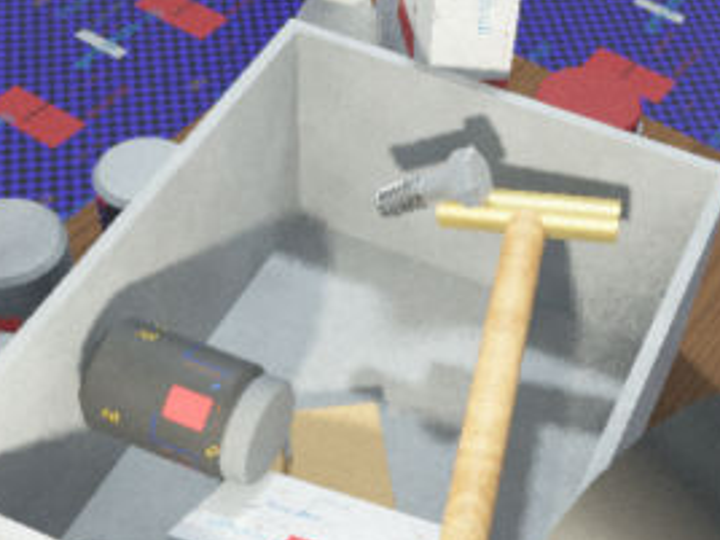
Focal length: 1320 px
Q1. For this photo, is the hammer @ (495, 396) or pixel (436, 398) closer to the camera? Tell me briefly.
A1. The hammer @ (495, 396) is the nearer one.

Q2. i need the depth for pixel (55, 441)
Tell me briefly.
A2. Roughly 74.6 centimeters.

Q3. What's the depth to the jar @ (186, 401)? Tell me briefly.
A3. It's about 68.0 centimeters away.

